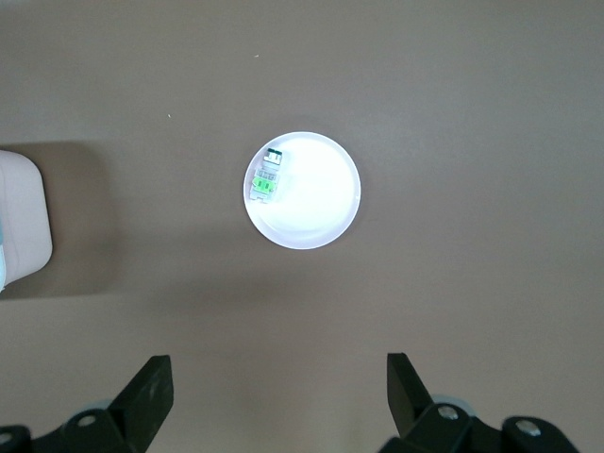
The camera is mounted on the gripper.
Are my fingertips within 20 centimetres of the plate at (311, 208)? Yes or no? no
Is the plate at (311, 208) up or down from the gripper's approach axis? up
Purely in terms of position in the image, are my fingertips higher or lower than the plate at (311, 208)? lower
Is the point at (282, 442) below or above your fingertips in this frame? below
